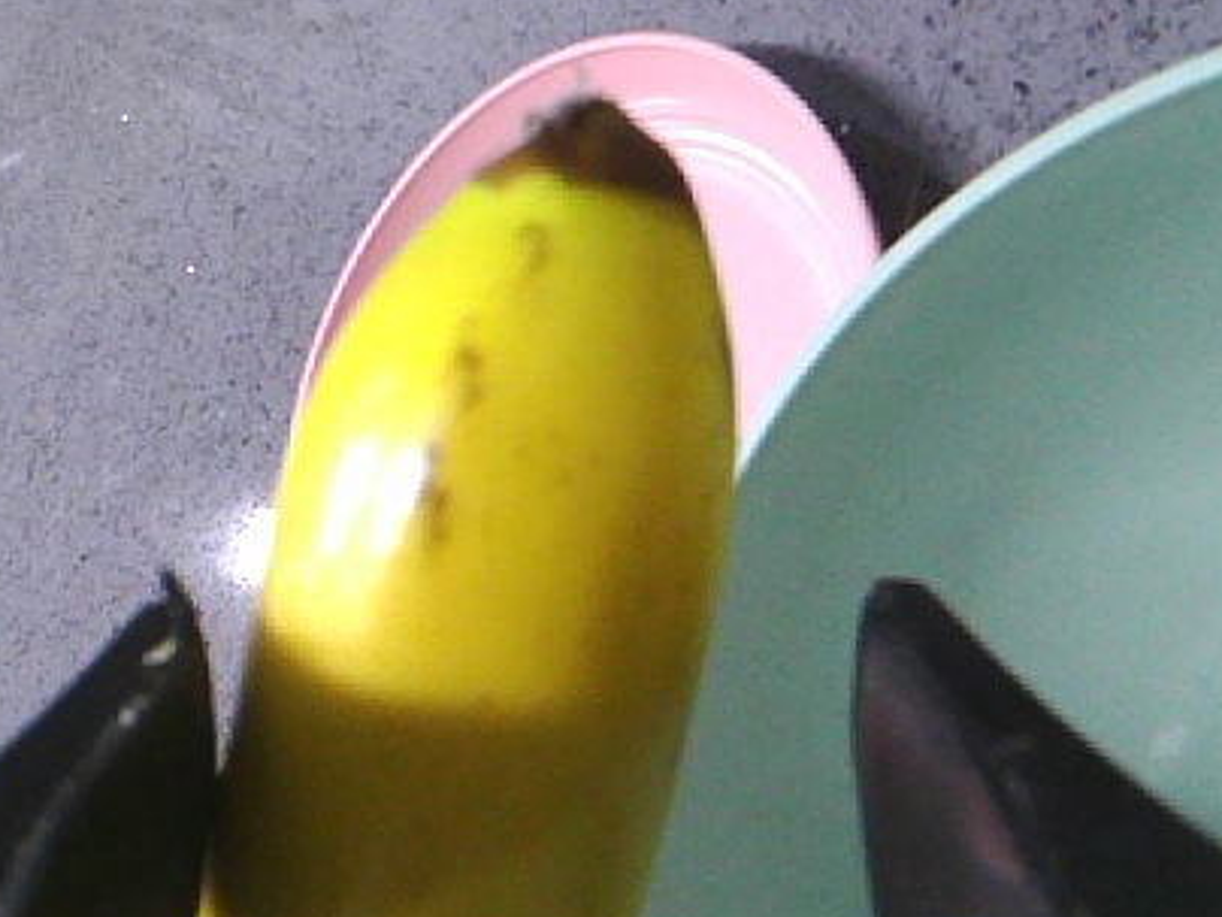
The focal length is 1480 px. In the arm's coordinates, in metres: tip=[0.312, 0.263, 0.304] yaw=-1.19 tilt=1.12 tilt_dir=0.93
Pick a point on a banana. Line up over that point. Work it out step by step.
Banana: pixel (509, 470)
Where the gripper would land: (525, 698)
Error right in the image: about 0.019 m
Error up in the image: about 0.009 m
Image right, in the arm's axes = (cos(yaw), sin(yaw)) = (cos(-1.19), sin(-1.19)) = (0.372, -0.928)
Image up, in the arm's axes = (-sin(yaw), cos(yaw)) = (0.928, 0.372)
Move = error right * image right + error up * image up = 0.019 * (0.372, -0.928) + 0.009 * (0.928, 0.372) = (0.015, -0.014) m
Goal = tip + move = (0.312, 0.263) + (0.015, -0.014) = (0.327, 0.249) m
Length of the move = sqrt(0.015^2 + (-0.014)^2) = 0.021 m
Already lined up (within 0.02 m)? 0.021 >= 0.02, so no
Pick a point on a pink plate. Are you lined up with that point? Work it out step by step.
Pink plate: pixel (790, 228)
Where the gripper would land: (525, 698)
Error right in the image: about -0.075 m, ignoring height (the point only appears right of the landing spot because of the viewpoint)
Error up in the image: about 0.143 m
Image right, in the arm's axes = (cos(yaw), sin(yaw)) = (cos(-1.19), sin(-1.19)) = (0.372, -0.928)
Image up, in the arm's axes = (-sin(yaw), cos(yaw)) = (0.928, 0.372)
Move = error right * image right + error up * image up = -0.075 * (0.372, -0.928) + 0.143 * (0.928, 0.372) = (0.105, 0.123) m
Goal = tip + move = (0.312, 0.263) + (0.105, 0.123) = (0.417, 0.386) m
Length of the move = sqrt(0.105^2 + 0.123^2) = 0.162 m
Lined up (within 0.02 m)? 0.162 >= 0.02, so no
